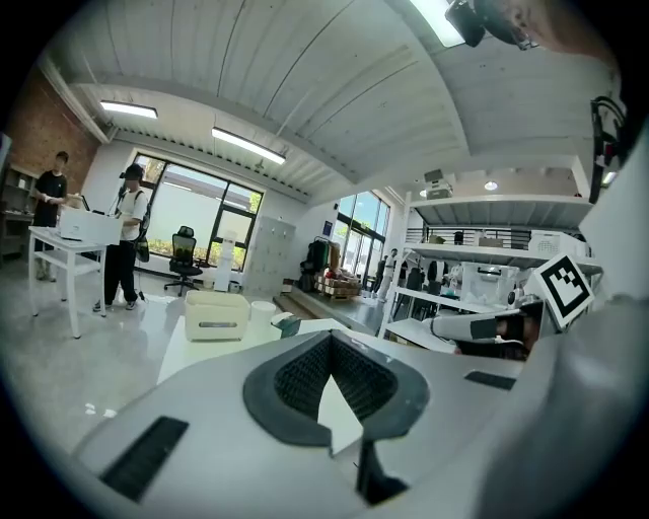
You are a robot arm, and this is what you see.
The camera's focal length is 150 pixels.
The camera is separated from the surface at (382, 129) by 154.1 cm.
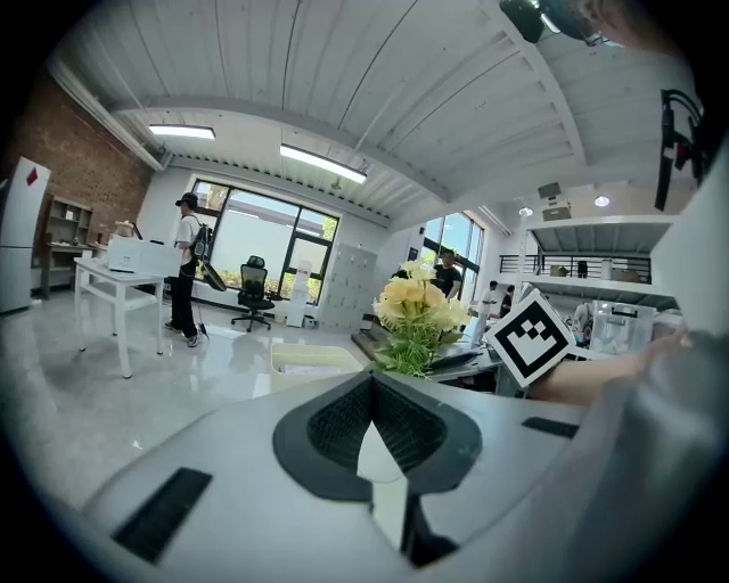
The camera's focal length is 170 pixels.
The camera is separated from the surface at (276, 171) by 273.0 cm.
